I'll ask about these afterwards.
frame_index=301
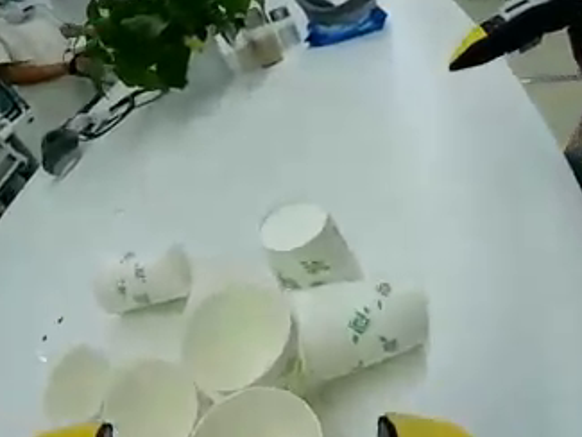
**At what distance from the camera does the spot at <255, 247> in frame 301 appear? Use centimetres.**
~38.8 cm

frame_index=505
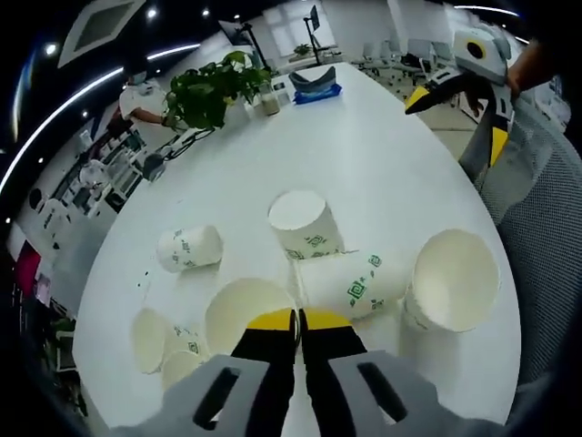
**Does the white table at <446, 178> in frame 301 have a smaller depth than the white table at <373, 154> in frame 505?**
No

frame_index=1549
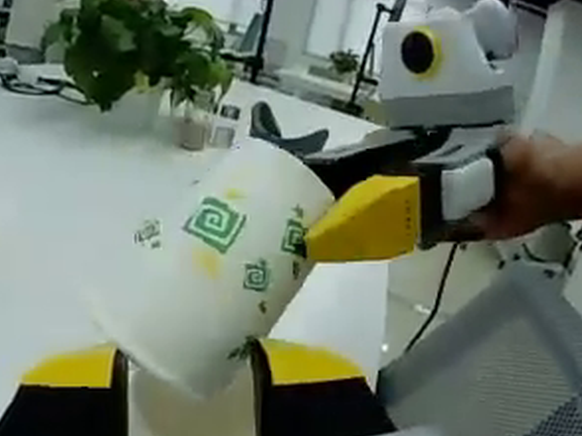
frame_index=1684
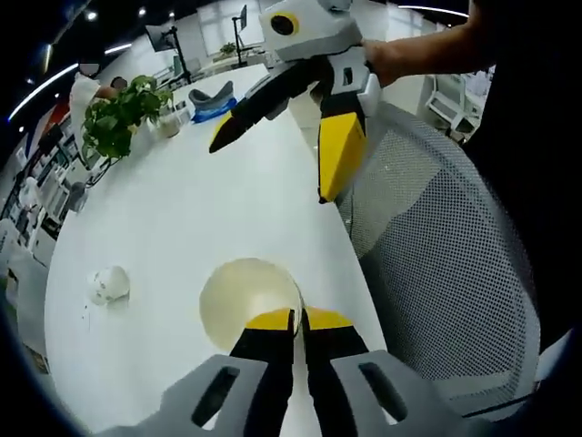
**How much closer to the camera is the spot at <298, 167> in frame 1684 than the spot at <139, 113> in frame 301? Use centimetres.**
52.7 cm

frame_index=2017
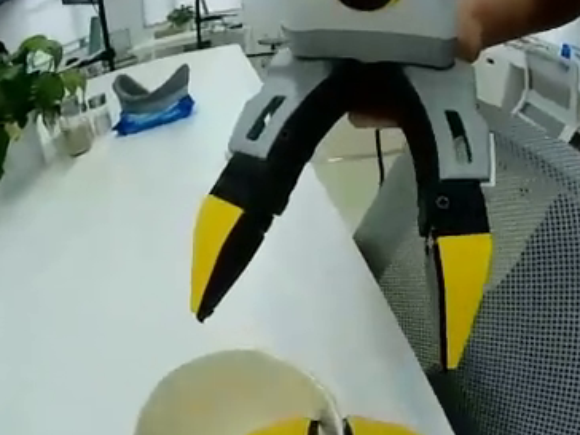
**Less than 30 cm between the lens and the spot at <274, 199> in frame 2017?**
Yes

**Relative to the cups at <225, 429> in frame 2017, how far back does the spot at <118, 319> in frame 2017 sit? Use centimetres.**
~15.5 cm

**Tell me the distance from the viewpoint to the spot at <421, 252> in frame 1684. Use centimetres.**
~20.9 cm

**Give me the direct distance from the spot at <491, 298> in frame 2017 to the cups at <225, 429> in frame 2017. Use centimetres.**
~22.0 cm

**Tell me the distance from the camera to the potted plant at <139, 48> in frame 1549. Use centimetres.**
~68.4 cm

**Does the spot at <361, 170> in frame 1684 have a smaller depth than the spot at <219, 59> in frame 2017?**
Yes

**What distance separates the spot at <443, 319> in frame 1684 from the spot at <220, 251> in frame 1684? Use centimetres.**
~32.4 cm

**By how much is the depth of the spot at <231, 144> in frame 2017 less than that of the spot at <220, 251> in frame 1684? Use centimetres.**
12.9 cm

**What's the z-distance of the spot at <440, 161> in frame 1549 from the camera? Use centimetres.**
~16.7 cm

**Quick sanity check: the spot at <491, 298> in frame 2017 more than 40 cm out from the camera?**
No

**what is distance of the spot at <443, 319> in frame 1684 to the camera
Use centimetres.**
~15.3 cm

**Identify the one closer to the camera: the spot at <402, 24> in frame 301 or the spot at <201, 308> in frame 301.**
The spot at <201, 308> in frame 301

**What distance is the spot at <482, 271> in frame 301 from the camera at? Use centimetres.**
~27.7 cm

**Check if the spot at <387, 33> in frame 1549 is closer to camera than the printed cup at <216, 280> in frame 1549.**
No

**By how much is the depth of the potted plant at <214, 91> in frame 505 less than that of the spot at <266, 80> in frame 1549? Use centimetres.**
376.6 cm

